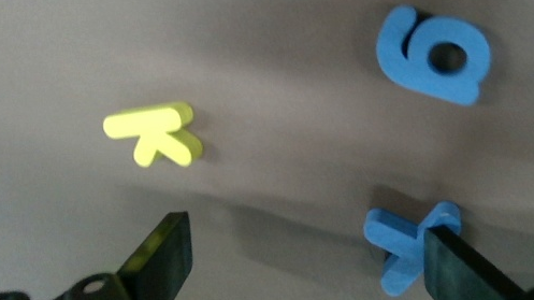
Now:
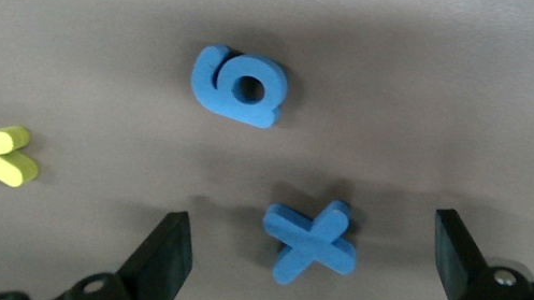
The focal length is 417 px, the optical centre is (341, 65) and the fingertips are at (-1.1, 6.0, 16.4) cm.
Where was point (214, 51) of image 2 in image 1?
[405, 13]
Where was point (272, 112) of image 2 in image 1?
[476, 85]
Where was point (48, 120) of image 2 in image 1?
[211, 95]
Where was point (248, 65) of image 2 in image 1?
[447, 28]
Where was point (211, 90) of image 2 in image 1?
[400, 60]
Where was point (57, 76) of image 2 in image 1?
[221, 48]
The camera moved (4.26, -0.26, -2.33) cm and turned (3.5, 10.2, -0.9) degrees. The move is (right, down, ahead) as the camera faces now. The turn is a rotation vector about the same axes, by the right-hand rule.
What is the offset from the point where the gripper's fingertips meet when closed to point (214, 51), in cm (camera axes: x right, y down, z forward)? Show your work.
Same point in image 1: (405, 13)
Lens distortion: small
With the camera's turn undone = (405, 13) rotated by (-3.5, -10.2, 0.9) degrees = (331, 40)
Shift in x = 331 - 214 = 117 px
Pixels from centre = 331 - 341 = -10 px
Depth = (focal length * move right - pixels from centre * move ahead) / shift = (417 * 4.26 - (-10) * (-2.33)) / 117 = (1776.42 - 23.3) / 117 = 1753.12 / 117 = 15.0 cm
Right of the camera = (x - centre x) * depth / focal length = (214 - 341) * 15.0 / 417 = -4.6 cm
Down from the camera = (y - centre y) * depth / focal length = (51 - 65) * 15.0 / 417 = -0.5 cm
From the fingertips = (right, down, depth) - fingertips = (-4.6, -0.5, 15.0) - (-1.1, 6.0, 16.4) = (-3.5, -6.5, -1.4) cm
If I closed now, would that point be between the fingertips? no
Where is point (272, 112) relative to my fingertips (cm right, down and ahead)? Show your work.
Same point in image 1: (476, 85)
Lens distortion: small
With the camera's turn undone = (476, 85) rotated by (-3.5, -10.2, 0.9) degrees = (398, 111)
Shift in x = 398 - 272 = 126 px
Pixels from centre = 398 - 341 = 57 px
Depth = (focal length * move right - pixels from centre * move ahead) / shift = (417 * 4.26 - 57 * (-2.33)) / 126 = (1776.42 - (-132.81)) / 126 = 1909.23 / 126 = 15.2 cm
Right of the camera = (x - centre x) * depth / focal length = (272 - 341) * 15.2 / 417 = -2.5 cm
Down from the camera = (y - centre y) * depth / focal length = (112 - 65) * 15.2 / 417 = 1.7 cm
From the fingertips = (right, down, depth) - fingertips = (-2.5, 1.7, 15.2) - (-1.1, 6.0, 16.4) = (-1.4, -4.3, -1.2) cm
If I closed now, would that point be between the fingertips? no
